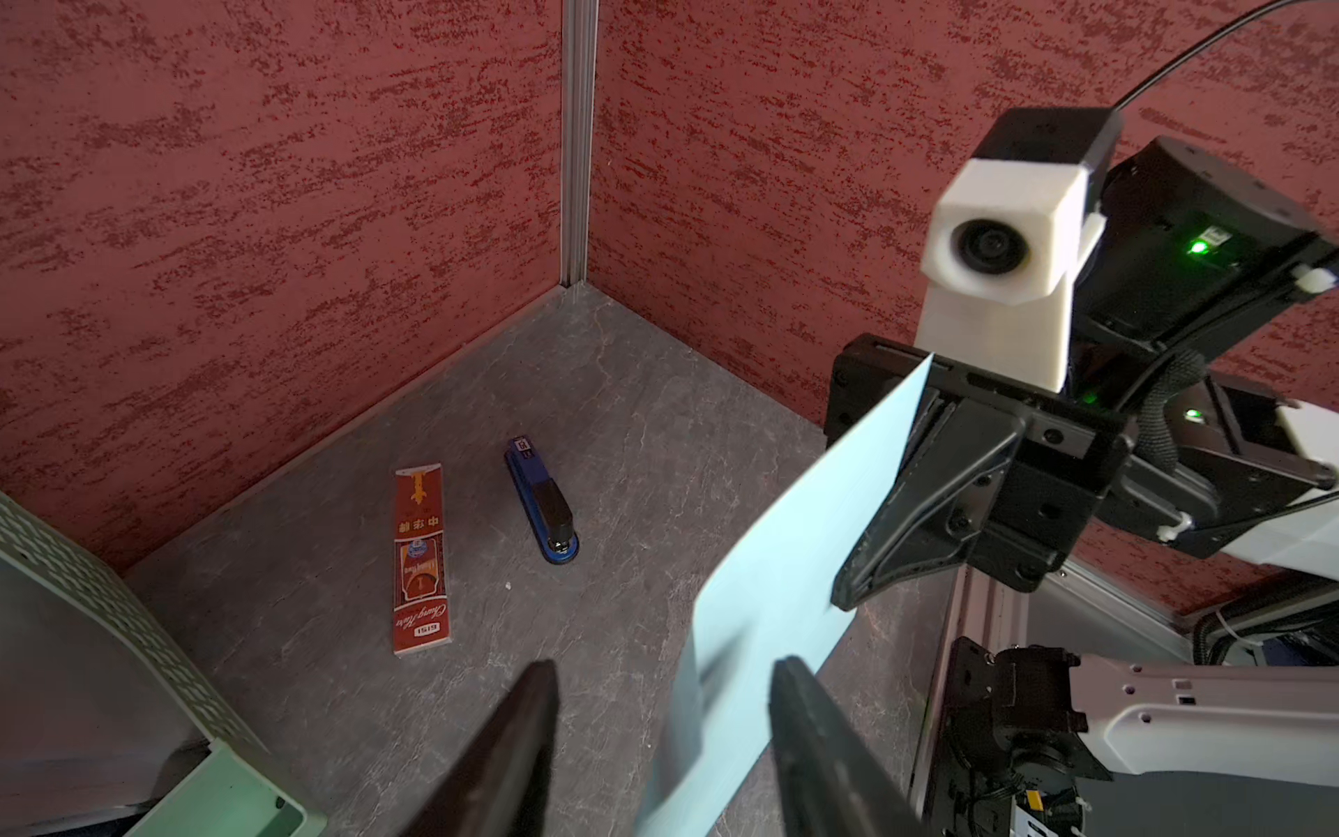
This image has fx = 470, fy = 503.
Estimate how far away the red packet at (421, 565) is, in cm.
48.5
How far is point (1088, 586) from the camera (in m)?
0.630
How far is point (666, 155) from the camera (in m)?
0.657
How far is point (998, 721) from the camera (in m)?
0.398
